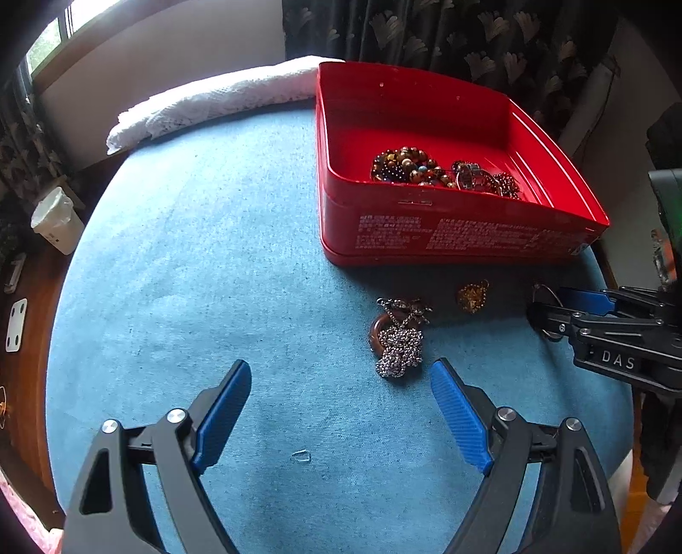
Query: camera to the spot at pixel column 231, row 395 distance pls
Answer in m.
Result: 0.089
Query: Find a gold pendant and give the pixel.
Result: column 472, row 295
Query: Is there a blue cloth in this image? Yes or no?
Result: yes
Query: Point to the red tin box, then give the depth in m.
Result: column 448, row 235, 0.138 meters
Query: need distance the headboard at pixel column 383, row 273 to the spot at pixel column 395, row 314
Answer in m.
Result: not in view
